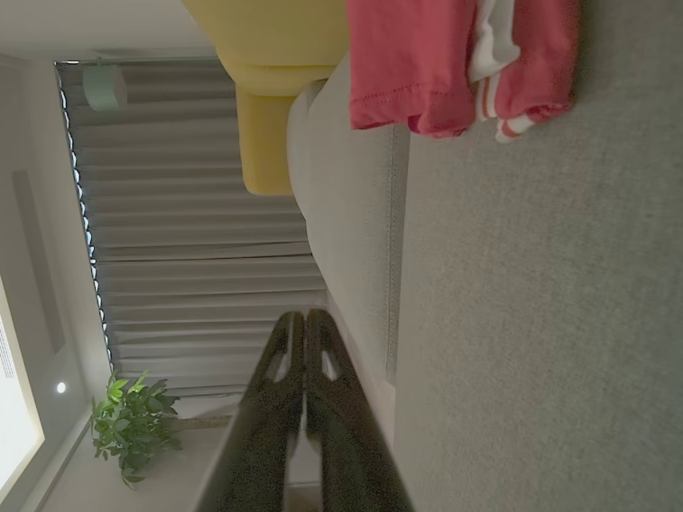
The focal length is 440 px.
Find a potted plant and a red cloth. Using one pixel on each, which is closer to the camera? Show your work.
Potted plant: at (133, 414), depth ≈ 334.4 cm
Red cloth: at (535, 85), depth ≈ 15.1 cm
Depths: 15.1 < 334.4
Closer: red cloth
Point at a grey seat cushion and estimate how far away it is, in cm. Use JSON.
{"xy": [346, 164], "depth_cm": 68.3}
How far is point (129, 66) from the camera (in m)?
3.30
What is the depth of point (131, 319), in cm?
397.1
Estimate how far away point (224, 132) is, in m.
3.49
